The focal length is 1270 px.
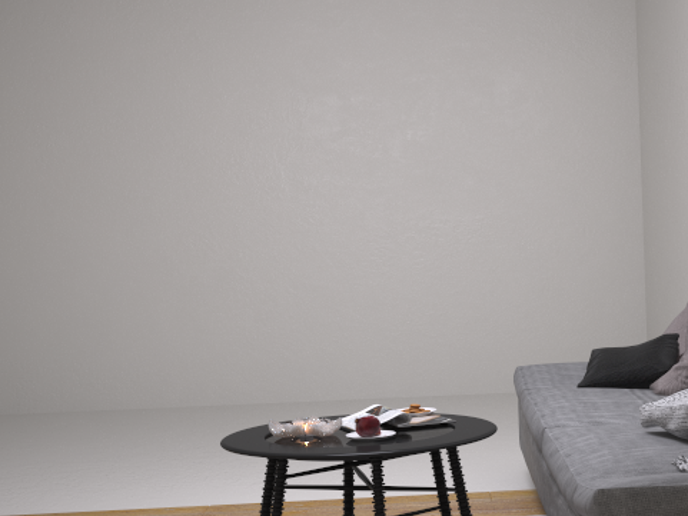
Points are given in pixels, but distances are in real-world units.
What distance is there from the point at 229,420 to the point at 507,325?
2.11m

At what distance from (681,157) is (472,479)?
275 centimetres

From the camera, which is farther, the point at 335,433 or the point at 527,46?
the point at 527,46

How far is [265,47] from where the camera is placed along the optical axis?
9245 mm

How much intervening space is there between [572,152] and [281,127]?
6.91ft

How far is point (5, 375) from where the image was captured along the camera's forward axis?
940 cm

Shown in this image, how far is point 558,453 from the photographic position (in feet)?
12.8

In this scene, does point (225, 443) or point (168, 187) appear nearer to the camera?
point (225, 443)

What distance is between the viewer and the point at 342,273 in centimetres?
922

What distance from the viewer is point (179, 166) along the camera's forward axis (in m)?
9.30

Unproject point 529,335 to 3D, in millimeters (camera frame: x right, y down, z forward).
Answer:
(1343, 562, 9119)

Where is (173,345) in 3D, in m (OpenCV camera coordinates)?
(-1.19, 0.62, 9.31)

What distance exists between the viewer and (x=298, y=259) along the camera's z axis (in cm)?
924

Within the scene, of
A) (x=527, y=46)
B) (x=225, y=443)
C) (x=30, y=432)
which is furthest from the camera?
(x=527, y=46)

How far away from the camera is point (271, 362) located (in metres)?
9.26

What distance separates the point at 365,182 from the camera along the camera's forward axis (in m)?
9.20

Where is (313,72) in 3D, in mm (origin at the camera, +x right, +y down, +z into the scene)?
(-209, -1336, 9221)

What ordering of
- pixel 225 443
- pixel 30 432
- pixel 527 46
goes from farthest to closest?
pixel 527 46
pixel 30 432
pixel 225 443

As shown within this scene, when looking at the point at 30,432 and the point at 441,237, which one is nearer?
the point at 30,432

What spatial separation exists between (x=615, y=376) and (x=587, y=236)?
4.04 m

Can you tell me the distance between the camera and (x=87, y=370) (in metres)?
9.35

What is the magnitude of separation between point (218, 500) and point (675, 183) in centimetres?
362

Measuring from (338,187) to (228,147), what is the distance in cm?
83
